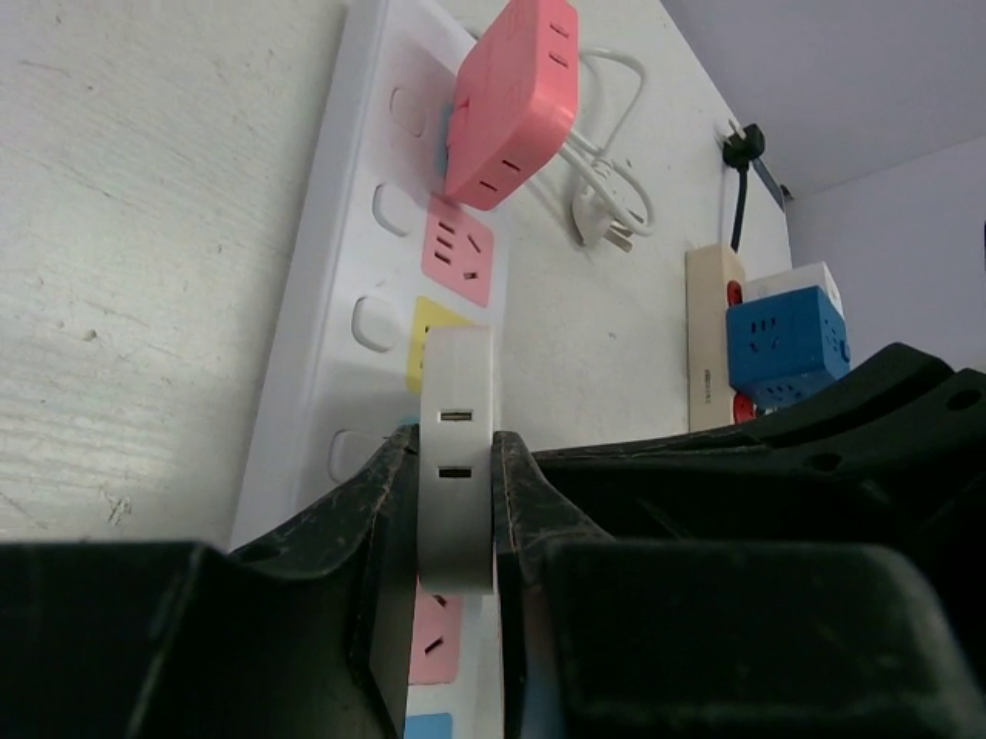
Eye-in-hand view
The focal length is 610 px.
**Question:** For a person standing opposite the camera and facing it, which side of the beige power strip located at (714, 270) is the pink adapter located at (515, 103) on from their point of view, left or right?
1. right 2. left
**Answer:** 1

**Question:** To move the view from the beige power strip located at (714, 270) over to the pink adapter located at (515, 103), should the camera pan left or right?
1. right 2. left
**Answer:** 2

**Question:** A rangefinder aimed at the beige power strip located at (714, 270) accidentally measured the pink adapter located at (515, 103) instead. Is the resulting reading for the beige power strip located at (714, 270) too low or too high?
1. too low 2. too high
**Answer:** 1

